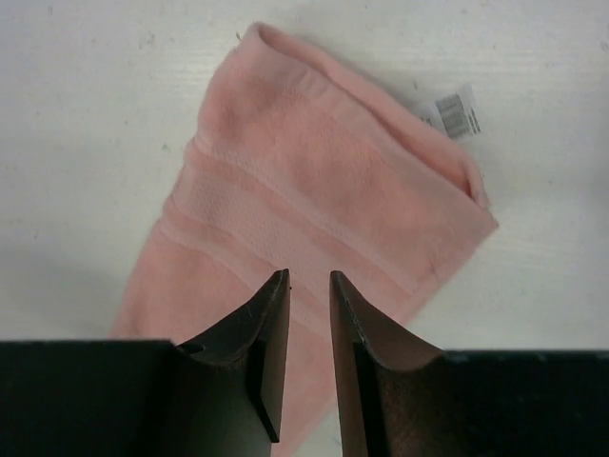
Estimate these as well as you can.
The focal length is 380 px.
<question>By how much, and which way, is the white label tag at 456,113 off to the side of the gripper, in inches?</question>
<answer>right 3.2 in</answer>
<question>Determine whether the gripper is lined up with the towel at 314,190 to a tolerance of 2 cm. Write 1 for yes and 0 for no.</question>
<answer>0</answer>
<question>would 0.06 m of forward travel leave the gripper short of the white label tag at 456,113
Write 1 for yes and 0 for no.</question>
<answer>1</answer>
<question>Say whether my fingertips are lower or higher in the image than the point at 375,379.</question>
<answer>higher</answer>
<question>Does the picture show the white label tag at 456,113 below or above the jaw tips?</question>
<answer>above</answer>
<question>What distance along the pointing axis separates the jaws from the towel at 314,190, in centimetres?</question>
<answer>about 9.4 cm</answer>
